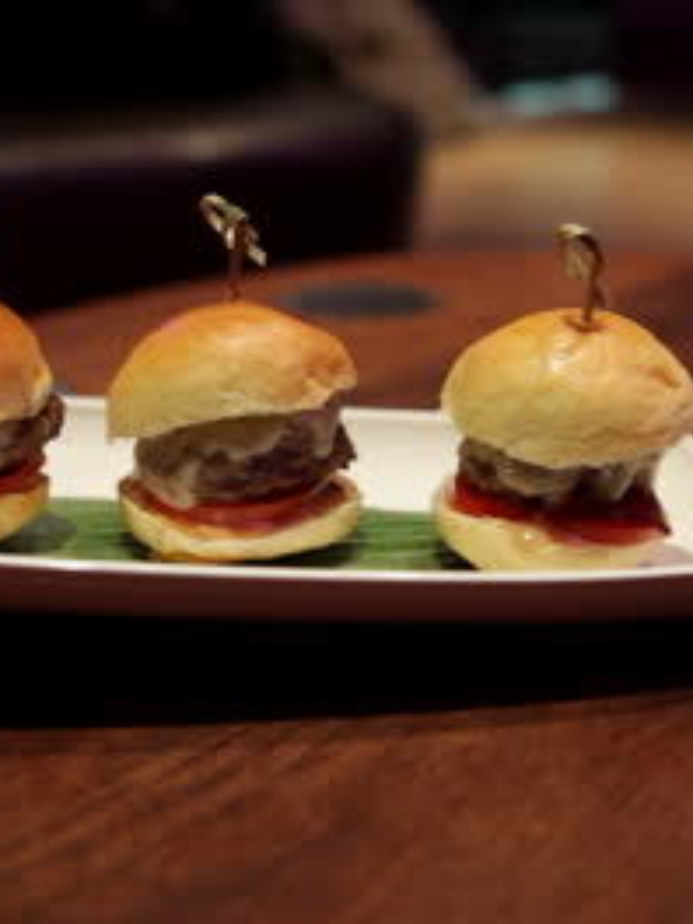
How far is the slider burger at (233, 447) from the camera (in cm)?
37.8
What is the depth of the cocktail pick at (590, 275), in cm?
37.2
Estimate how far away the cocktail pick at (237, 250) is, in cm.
39.0
